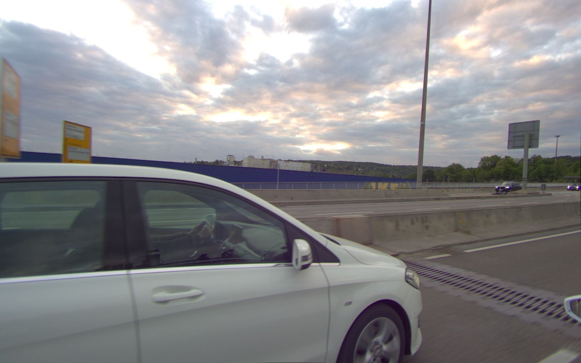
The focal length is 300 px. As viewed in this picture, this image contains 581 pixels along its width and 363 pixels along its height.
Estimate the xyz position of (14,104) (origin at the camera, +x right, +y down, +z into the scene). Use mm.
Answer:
(-11630, -3192, 12433)

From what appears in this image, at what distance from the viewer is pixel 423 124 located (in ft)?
153

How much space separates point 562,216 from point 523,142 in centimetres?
2703

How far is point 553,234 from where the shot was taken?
31.2ft

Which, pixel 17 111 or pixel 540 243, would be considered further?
pixel 17 111

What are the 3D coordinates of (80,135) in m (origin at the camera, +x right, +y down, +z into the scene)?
(-16.67, -3.62, 23.44)

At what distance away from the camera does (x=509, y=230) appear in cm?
943

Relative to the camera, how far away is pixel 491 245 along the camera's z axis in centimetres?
756

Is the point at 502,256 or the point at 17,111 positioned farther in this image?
the point at 17,111

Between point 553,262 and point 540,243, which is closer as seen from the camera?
point 553,262

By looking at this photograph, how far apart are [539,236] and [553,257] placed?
3384 millimetres

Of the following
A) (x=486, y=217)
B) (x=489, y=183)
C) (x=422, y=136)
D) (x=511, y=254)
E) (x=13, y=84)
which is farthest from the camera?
(x=489, y=183)

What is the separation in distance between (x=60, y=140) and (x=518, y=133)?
46.0 meters

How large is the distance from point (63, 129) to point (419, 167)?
146ft

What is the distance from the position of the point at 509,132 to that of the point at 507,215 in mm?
32516

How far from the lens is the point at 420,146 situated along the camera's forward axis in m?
46.7

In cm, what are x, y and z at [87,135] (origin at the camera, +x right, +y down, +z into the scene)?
(-1666, -378, 2416)

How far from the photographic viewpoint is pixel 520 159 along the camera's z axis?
114ft

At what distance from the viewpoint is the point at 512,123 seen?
35982mm

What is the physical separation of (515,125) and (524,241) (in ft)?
116

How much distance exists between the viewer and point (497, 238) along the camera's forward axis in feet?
27.8

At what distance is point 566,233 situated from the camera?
9806mm

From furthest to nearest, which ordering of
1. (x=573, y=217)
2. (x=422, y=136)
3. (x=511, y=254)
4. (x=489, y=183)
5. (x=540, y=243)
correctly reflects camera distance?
(x=489, y=183) → (x=422, y=136) → (x=573, y=217) → (x=540, y=243) → (x=511, y=254)
